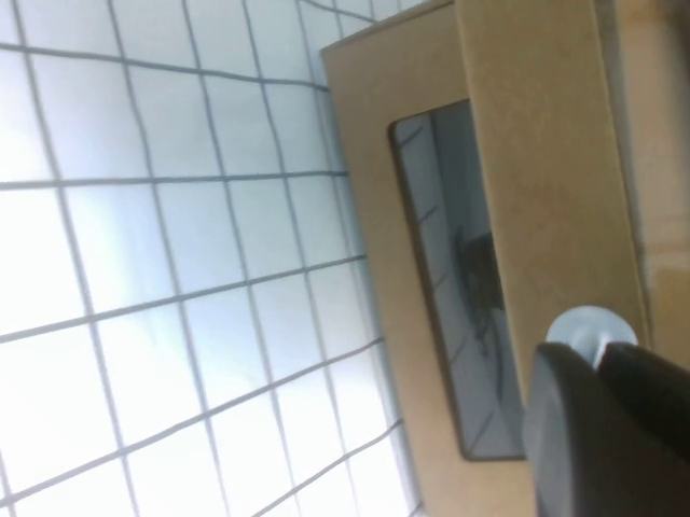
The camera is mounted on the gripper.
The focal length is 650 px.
**How far apart, point to point, are point [226, 485] and point [406, 377]?
(A) 12.4 cm
(B) 6.7 cm**
A

**How far into the scene is point [311, 427], counting from the camera?
(A) 31.4 cm
(B) 17.3 cm**
A

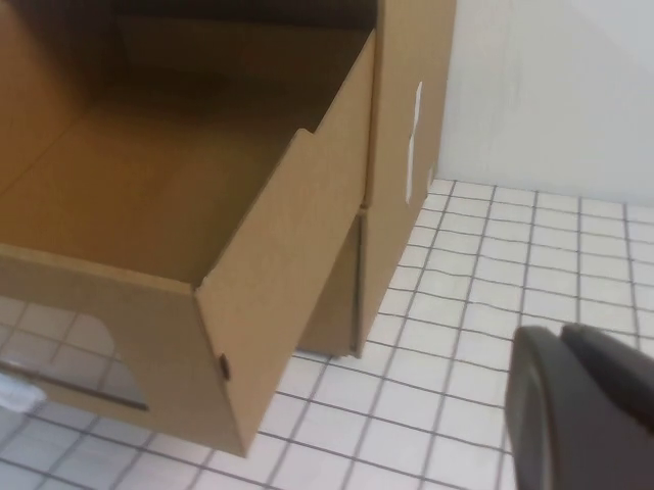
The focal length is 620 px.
**How far apart, point to point, are the outer sleeve at [409, 102] and the pale wall at [552, 82]?
(A) 25.8 cm
(B) 13.9 cm**
A

**How far into the scene is the outer sleeve at [409, 102], counting from the camera?
(A) 23.5 cm
(B) 5.4 cm
(C) 49.0 cm
(D) 11.3 cm**
C

